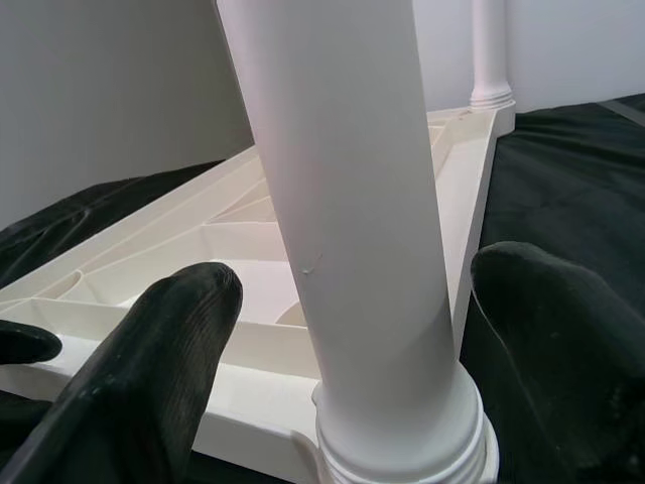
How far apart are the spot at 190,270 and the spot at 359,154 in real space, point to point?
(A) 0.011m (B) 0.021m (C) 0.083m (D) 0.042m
D
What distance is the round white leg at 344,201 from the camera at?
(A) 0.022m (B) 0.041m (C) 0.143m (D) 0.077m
D
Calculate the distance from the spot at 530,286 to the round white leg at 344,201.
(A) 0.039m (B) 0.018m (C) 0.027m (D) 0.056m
A
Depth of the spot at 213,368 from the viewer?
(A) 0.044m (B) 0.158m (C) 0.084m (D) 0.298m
C
